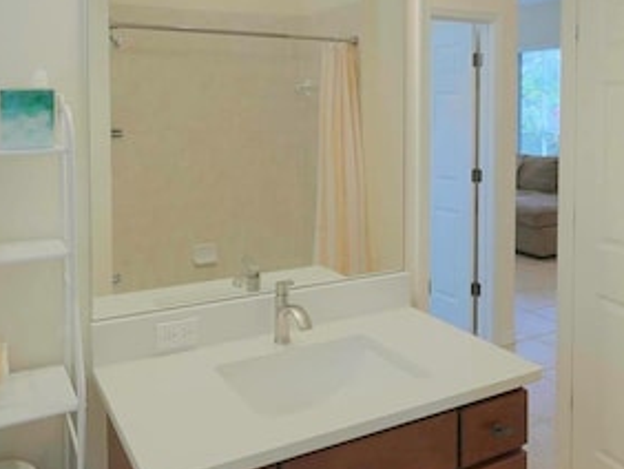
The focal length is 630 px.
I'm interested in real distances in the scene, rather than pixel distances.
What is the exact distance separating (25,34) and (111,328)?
2.45ft

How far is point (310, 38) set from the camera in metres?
1.81

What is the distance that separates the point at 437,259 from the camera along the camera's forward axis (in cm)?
425

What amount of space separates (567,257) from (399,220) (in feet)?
2.82

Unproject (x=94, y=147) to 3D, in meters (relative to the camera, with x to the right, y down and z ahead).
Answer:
(-0.54, -0.22, 1.54)

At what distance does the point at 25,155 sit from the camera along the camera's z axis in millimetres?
1393

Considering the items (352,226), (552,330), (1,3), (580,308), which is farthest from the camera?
(552,330)

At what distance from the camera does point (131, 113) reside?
1.59 metres

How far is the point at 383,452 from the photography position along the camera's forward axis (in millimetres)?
1408

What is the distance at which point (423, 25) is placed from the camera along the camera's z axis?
1947mm

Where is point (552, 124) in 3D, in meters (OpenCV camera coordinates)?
(2.96, -1.38, 7.59)

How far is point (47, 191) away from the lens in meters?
1.50

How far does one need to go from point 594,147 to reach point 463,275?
1871 millimetres

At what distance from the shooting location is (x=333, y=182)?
1.95 m

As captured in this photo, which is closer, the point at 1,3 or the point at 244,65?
the point at 1,3

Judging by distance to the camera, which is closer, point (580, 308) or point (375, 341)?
point (375, 341)

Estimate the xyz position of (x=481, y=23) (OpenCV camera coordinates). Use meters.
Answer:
(1.03, -1.29, 3.65)

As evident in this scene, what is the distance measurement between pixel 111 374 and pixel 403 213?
3.29 feet

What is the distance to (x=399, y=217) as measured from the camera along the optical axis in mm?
2060

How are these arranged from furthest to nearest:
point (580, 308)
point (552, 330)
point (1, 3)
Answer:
point (552, 330) > point (580, 308) > point (1, 3)

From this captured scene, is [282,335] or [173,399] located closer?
[173,399]

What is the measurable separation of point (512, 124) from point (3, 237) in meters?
3.11

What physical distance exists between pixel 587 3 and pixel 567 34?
16 cm
